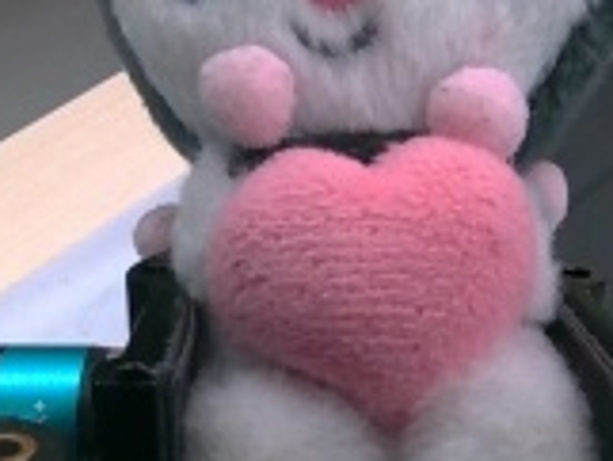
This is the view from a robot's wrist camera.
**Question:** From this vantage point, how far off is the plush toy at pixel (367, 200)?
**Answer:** It's 6.5 cm away.

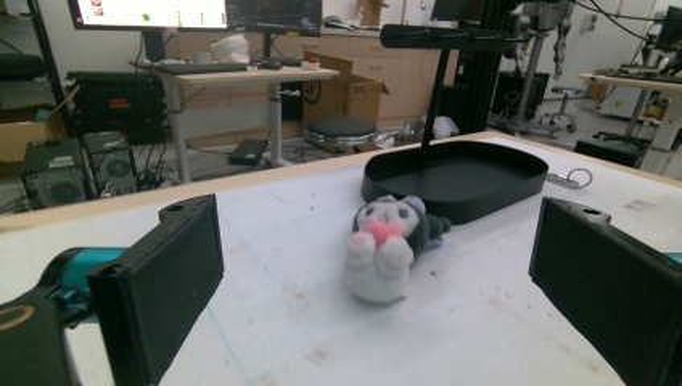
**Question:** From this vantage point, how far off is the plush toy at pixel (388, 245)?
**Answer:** It's 24.0 cm away.

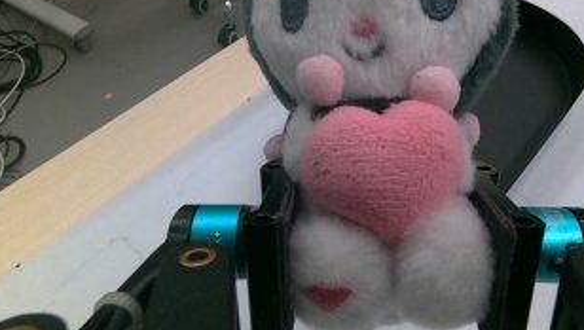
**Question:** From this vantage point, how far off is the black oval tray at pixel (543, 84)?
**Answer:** It's 33.8 cm away.

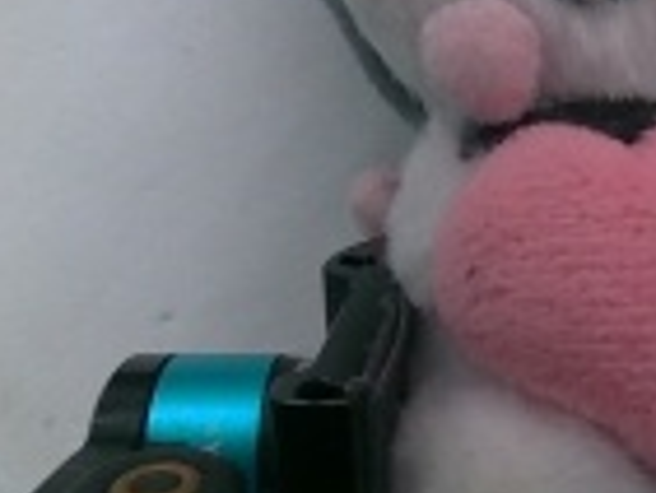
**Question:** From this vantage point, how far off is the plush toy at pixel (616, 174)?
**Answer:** It's 6.8 cm away.

